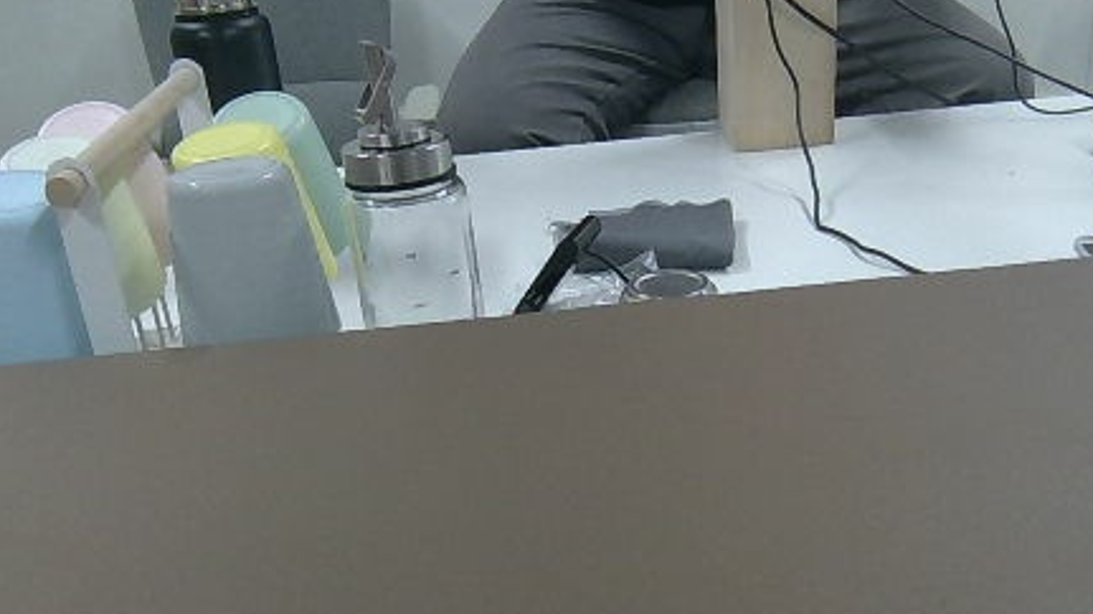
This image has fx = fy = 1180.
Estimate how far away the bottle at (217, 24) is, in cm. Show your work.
Real size: about 6.3 cm
Endpoints: (170, 39), (260, 12)
Size in pixels = sqrt((260 - 170)^2 + (39 - 12)^2) = 94 px
Depth = focal length * real size / size in pixels = 1180 * 6.3 / 94 = 79.1 cm
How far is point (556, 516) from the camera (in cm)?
36.5
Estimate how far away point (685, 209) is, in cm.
89.4
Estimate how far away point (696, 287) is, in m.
0.656
